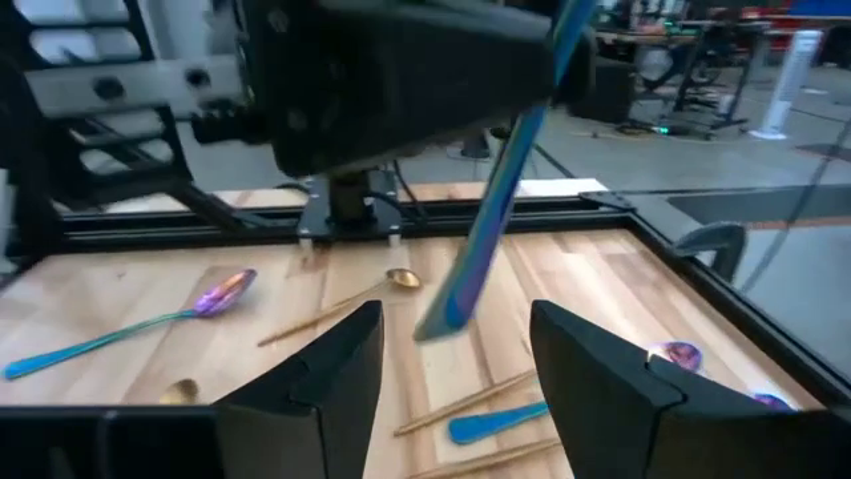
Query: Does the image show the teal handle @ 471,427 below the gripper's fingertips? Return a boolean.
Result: True.
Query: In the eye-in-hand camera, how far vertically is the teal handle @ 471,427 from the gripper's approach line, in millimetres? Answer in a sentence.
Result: In the gripper's frame, the teal handle @ 471,427 sits relative to its pointing line, up or down, at 175 millimeters down.
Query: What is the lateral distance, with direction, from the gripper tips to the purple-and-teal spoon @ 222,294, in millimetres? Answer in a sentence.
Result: The horizontal offset in the image from the tool tip to the purple-and-teal spoon @ 222,294 is 206 millimeters to the left.
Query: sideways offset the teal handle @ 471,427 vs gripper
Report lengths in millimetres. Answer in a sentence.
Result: The lateral offset of the teal handle @ 471,427 from the gripper fingertips is 24 millimeters to the right.
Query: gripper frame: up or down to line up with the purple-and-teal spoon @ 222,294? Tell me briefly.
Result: Shift down.
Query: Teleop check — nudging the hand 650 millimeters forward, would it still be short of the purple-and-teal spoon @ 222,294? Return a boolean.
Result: False
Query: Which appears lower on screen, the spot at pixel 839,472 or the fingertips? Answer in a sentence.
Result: In the 2D image, the spot at pixel 839,472 appears lower than the fingertips.
